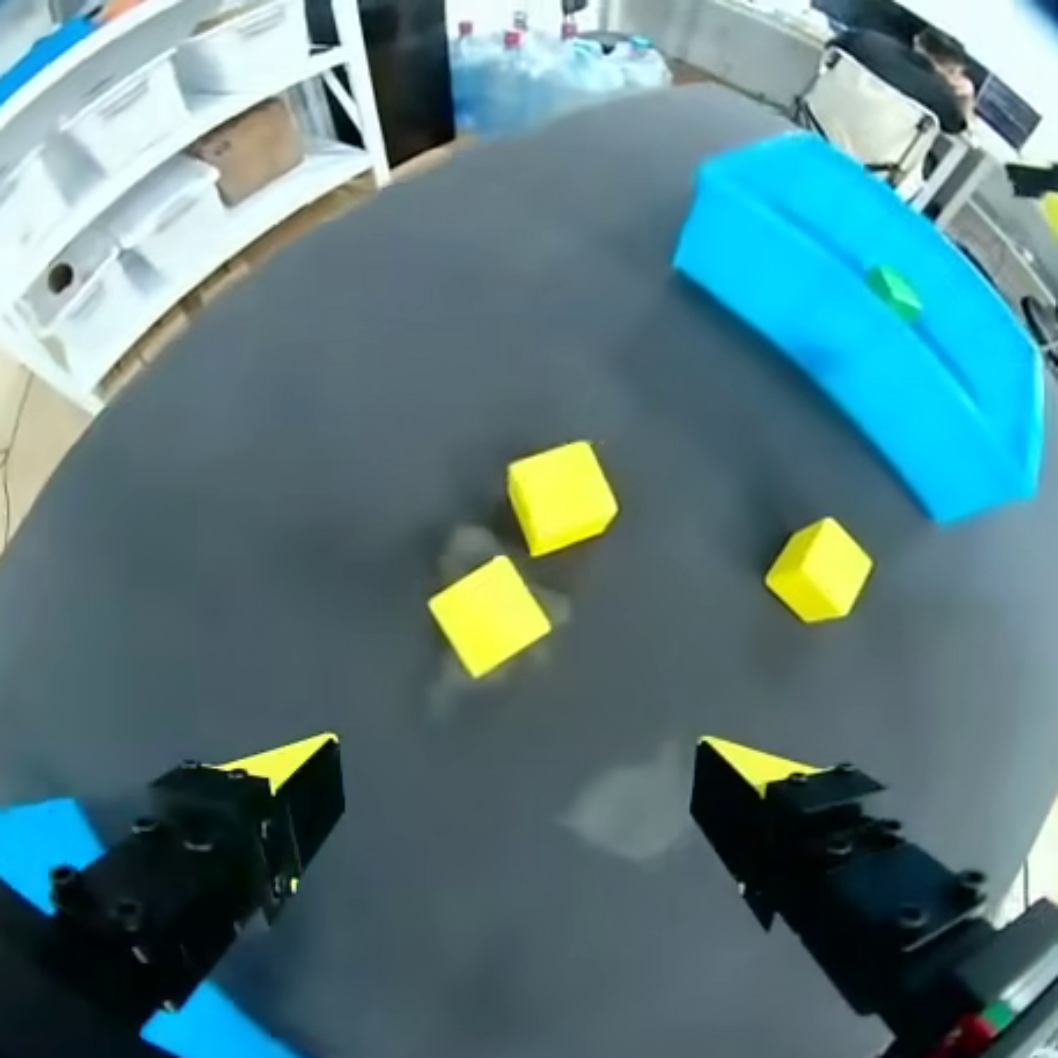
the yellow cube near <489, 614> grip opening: 0.031m
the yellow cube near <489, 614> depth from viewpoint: 0.161m
